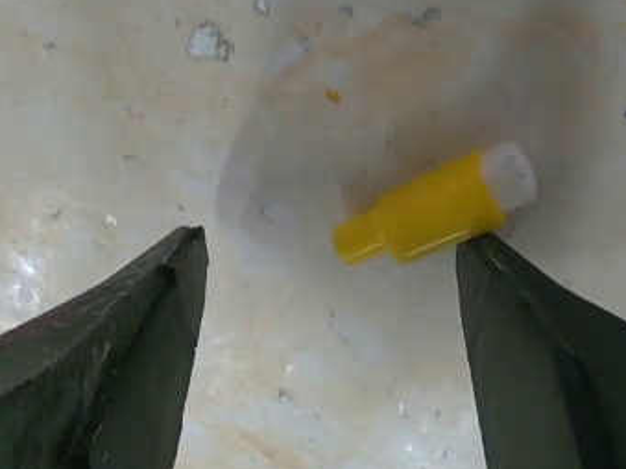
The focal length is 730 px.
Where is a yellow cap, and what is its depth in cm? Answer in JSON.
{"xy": [449, 205], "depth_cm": 14.0}
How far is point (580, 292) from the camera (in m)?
0.15
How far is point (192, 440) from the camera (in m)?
0.19
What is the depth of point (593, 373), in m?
0.08
